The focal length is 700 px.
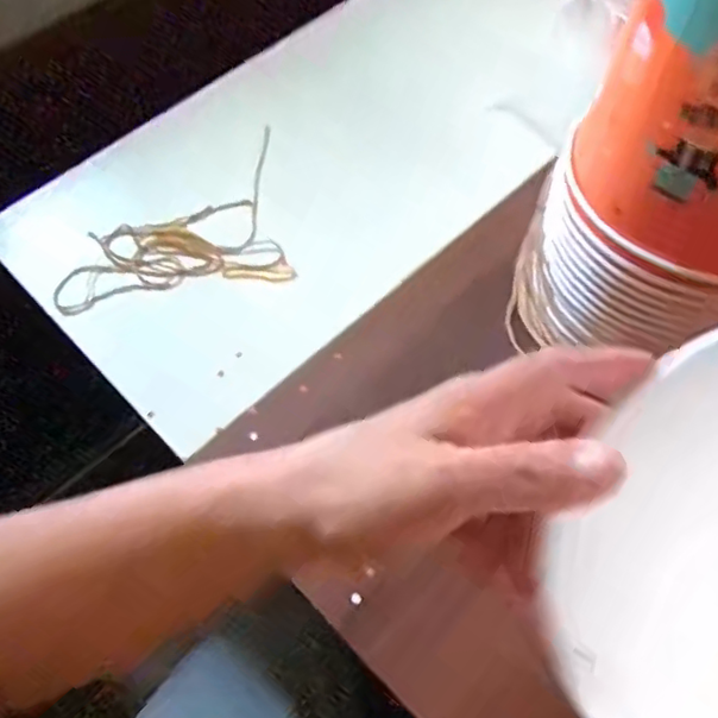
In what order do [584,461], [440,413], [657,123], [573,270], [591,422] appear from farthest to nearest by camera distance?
[573,270], [657,123], [591,422], [440,413], [584,461]

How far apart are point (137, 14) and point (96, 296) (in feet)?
0.817

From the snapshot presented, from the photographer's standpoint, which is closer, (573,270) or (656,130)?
(656,130)

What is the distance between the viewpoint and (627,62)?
0.347m

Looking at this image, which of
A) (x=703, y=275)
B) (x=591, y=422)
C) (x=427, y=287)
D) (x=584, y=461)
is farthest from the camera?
(x=427, y=287)

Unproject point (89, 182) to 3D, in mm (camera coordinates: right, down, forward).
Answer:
(-228, -150, 597)

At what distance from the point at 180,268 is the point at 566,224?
0.277 m

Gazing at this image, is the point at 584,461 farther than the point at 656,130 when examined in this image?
No

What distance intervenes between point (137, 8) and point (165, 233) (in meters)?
0.197

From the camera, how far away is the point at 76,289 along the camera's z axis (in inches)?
20.60

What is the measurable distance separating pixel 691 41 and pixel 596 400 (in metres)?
0.165

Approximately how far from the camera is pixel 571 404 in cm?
27.5

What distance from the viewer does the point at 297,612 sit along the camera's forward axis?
464 mm

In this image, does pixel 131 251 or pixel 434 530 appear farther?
pixel 131 251

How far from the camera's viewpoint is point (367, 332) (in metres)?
0.501

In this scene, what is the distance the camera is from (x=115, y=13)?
54.9 cm

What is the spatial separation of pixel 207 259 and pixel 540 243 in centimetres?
24.7

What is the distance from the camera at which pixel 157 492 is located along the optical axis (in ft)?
0.918

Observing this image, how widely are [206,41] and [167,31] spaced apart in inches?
3.00

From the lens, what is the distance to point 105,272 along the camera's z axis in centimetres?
51.9

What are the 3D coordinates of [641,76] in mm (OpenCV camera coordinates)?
(135, -135, 338)

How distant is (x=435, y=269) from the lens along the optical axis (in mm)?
515

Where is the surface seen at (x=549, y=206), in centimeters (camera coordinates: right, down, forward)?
(12.6, -10.1, 46.6)
